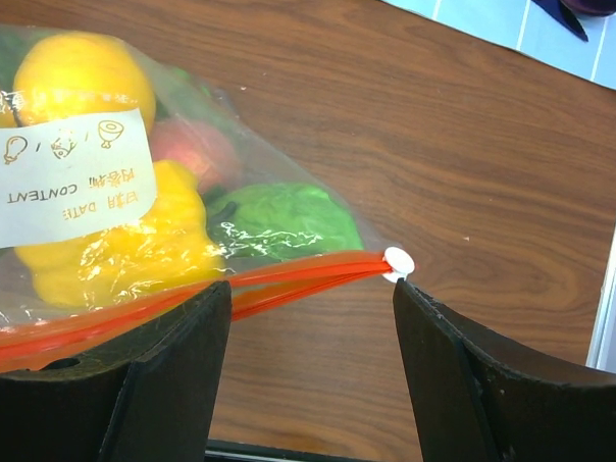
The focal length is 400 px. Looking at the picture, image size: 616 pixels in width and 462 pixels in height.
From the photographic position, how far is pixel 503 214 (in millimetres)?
361

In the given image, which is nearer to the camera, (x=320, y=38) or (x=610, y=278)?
(x=320, y=38)

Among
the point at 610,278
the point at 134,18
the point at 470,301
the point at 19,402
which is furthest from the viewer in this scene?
the point at 610,278

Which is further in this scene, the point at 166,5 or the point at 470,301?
the point at 470,301

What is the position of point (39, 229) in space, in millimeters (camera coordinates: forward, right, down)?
(156, -104, 0)

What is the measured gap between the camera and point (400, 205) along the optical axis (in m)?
0.346

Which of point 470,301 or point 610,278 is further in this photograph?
point 610,278

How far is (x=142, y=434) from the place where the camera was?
7.3 centimetres

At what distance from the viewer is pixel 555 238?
14.54 inches

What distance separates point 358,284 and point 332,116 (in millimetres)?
143

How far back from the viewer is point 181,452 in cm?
9.3

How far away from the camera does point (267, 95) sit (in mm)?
330

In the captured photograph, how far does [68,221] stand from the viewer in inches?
6.26

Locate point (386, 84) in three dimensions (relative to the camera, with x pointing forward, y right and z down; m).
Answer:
(0.345, 0.067, -0.126)

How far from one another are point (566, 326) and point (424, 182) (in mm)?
198

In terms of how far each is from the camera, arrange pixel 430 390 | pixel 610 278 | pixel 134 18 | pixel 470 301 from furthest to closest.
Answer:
1. pixel 610 278
2. pixel 470 301
3. pixel 134 18
4. pixel 430 390

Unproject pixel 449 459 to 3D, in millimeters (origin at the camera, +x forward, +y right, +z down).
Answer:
(87, 32, 51)

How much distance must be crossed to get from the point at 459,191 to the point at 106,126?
0.286 meters

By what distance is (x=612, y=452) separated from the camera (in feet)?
0.145

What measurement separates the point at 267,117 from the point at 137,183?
17.9 cm

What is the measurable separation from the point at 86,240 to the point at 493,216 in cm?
32.5

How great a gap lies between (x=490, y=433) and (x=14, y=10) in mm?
396

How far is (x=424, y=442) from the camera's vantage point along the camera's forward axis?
107 mm
